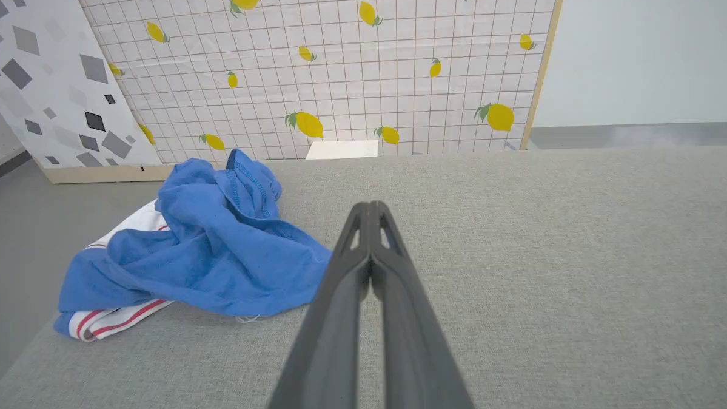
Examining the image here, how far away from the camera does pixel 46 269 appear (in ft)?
2.695

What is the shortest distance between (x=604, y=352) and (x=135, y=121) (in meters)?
1.240

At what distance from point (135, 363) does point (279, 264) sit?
0.423 ft

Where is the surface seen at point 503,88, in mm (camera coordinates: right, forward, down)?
(400, 828, -331)

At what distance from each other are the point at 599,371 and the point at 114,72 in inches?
48.25

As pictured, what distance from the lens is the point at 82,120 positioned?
3.103 ft

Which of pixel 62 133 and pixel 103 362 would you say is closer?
pixel 103 362

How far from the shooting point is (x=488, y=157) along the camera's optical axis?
16.57 inches

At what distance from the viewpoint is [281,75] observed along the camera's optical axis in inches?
32.72

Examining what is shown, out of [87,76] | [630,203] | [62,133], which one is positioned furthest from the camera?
[62,133]

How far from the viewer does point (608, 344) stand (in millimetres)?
205

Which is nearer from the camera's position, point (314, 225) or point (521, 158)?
point (314, 225)

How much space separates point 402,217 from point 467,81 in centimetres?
66.8

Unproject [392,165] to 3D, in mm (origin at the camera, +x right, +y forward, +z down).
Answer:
(42, 418, -55)

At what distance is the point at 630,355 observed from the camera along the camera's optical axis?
0.198m

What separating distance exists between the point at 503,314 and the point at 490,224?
101mm

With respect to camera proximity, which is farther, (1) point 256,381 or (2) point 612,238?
(2) point 612,238

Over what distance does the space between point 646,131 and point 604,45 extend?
415 mm

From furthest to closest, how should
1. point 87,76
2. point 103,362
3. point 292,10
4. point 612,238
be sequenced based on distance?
point 87,76 → point 292,10 → point 612,238 → point 103,362

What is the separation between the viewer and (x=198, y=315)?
0.247 m

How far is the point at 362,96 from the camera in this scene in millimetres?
859

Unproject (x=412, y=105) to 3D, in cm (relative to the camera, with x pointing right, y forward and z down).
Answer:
(14.7, 87.2, -29.6)

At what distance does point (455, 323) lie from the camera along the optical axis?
22.6cm
